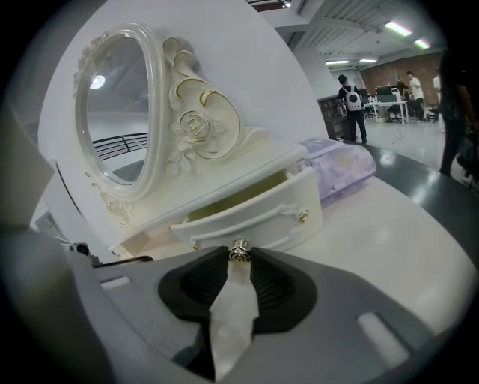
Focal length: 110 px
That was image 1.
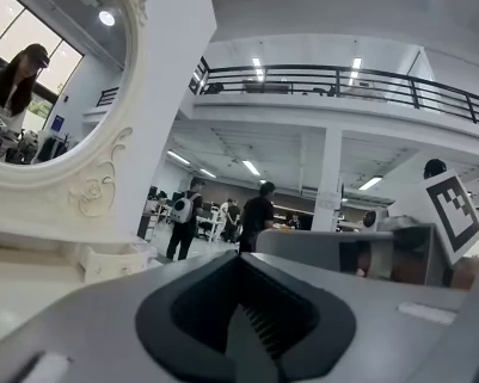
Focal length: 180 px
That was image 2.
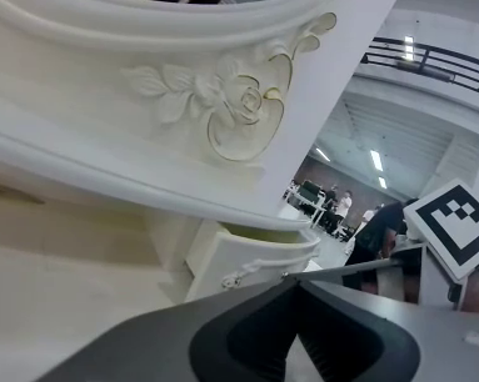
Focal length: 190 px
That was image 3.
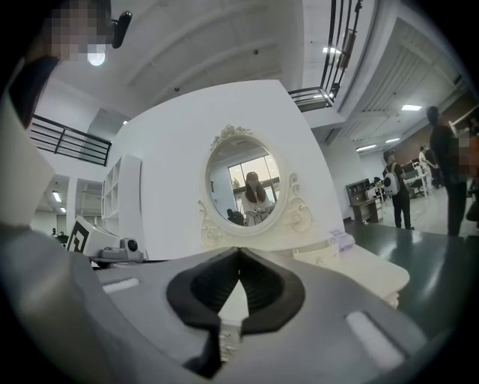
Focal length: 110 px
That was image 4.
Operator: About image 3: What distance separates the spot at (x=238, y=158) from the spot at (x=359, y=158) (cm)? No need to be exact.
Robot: 452 cm
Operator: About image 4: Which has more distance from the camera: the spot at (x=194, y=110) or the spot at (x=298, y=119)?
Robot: The spot at (x=194, y=110)
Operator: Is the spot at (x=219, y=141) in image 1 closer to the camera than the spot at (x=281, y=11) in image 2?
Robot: Yep
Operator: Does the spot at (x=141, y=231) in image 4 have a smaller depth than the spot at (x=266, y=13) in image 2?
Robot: Yep
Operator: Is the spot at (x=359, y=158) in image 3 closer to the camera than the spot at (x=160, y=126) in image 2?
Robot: Nope
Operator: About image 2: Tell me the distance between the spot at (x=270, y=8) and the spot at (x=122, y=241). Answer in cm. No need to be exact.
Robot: 455 cm
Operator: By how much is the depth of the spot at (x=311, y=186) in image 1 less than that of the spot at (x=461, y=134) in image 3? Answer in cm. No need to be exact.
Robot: 109 cm
